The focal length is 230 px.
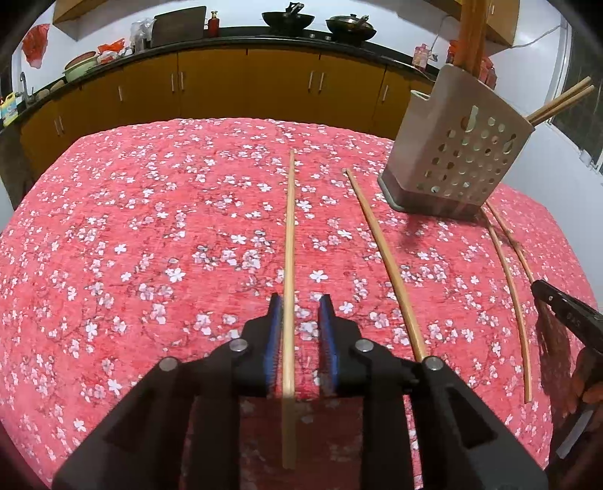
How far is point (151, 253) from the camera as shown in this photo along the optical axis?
0.137m

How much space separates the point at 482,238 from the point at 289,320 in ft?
0.781

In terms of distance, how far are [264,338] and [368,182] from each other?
7.75 inches

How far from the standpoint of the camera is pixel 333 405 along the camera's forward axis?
0.098 m

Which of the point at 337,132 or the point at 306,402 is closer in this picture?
the point at 306,402

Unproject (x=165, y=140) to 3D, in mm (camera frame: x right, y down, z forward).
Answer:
(-171, -133, 236)

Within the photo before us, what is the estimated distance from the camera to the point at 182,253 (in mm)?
142

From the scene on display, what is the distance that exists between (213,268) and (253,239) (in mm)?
35

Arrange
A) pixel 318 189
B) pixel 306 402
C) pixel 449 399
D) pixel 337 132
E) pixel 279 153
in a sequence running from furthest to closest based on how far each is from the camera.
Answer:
1. pixel 337 132
2. pixel 279 153
3. pixel 318 189
4. pixel 306 402
5. pixel 449 399

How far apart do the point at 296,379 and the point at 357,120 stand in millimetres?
1431

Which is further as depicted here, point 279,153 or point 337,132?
point 337,132

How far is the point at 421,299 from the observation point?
5.74 inches

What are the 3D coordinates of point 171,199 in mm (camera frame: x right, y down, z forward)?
(-110, -39, 172)

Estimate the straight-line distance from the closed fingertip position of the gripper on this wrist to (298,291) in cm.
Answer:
1.0

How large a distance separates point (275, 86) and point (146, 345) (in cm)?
130.3

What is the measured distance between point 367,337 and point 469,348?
0.086 m

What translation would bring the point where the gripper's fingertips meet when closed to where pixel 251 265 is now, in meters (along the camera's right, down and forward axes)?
(-0.031, -0.022, 0.015)

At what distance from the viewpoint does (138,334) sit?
0.335 feet

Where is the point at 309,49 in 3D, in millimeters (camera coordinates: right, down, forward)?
(46, -1004, 871)

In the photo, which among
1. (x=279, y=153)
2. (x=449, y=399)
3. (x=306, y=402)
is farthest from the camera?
(x=279, y=153)

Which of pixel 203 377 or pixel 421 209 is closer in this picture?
pixel 203 377

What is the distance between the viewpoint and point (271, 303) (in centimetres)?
10.9

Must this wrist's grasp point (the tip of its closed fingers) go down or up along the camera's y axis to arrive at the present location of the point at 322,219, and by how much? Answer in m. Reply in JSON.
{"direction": "up", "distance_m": 0.055}

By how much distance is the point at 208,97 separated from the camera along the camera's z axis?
1.019m

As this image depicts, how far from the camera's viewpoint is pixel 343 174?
23.0 cm

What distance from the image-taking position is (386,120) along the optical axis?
1216mm

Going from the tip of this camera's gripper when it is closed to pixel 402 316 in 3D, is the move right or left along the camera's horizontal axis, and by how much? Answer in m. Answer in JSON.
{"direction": "right", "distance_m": 0.067}
